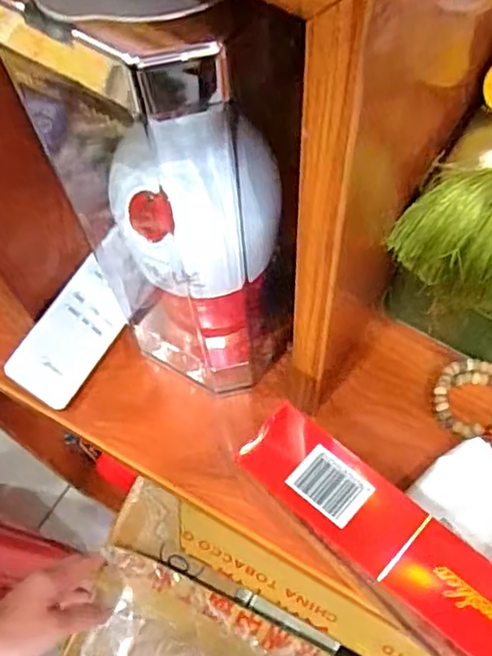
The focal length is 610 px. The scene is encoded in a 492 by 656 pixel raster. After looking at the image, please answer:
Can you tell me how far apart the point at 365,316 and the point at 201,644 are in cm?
30.2

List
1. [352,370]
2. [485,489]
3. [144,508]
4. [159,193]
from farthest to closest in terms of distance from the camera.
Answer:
[144,508]
[352,370]
[485,489]
[159,193]

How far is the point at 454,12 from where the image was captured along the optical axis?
1.207 feet

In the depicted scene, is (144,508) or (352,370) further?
(144,508)

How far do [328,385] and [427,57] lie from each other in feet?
0.668

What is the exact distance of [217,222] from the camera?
0.331 metres

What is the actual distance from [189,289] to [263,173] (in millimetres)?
74

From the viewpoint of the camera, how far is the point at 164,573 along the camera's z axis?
0.484 m

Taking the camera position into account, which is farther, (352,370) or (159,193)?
(352,370)

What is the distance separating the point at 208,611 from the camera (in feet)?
1.561

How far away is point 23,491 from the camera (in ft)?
3.776

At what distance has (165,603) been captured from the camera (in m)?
0.479

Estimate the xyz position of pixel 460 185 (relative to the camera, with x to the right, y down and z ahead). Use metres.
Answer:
(0.119, -0.073, 0.362)

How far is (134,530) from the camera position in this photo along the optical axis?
1.650 ft

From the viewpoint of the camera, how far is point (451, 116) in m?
0.397

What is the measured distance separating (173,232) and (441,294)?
16.9 cm

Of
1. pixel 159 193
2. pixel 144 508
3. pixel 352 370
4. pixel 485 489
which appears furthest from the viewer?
pixel 144 508

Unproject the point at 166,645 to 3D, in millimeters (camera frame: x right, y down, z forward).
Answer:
(-70, 272, 474)

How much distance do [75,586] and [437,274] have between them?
37.2 cm

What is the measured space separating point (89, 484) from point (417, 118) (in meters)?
0.864

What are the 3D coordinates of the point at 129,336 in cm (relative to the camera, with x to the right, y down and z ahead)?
(-8.6, 1.1, 47.4)

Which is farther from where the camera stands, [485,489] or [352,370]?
[352,370]

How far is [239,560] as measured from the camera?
0.481 m
